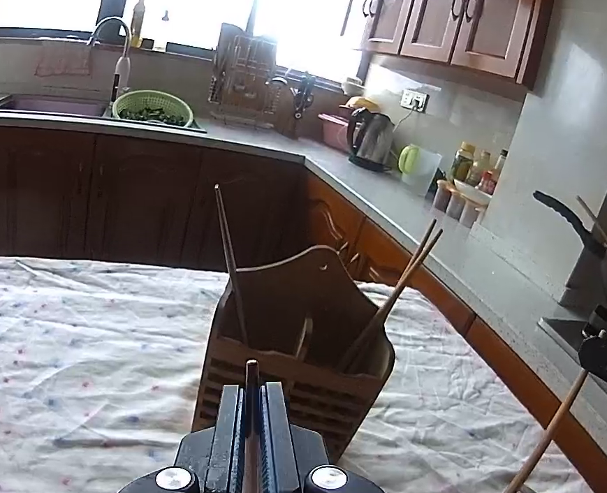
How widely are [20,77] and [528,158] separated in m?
1.896

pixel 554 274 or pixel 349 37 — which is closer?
pixel 554 274

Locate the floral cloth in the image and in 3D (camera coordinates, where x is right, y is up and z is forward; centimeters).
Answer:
[45,387], at (-24.4, -13.2, 34.2)

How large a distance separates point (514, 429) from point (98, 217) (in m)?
1.341

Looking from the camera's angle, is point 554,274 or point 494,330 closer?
point 494,330

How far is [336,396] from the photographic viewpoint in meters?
0.338

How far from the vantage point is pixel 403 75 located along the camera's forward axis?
1945mm

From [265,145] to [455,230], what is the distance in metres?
0.720

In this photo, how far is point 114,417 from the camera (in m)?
0.342

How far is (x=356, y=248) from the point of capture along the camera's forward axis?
1178 millimetres

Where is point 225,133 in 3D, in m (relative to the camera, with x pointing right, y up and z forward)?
(-0.272, 0.414, 1.511)

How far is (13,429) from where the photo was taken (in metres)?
0.284

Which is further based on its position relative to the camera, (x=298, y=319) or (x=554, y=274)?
(x=554, y=274)

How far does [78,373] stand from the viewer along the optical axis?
375 millimetres

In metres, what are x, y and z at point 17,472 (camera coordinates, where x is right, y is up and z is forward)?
(-0.221, -0.176, 0.249)

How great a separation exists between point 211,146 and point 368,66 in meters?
1.263

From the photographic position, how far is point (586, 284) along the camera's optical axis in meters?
0.895

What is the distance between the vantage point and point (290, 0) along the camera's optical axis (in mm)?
1944

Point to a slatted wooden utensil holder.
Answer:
(296, 348)
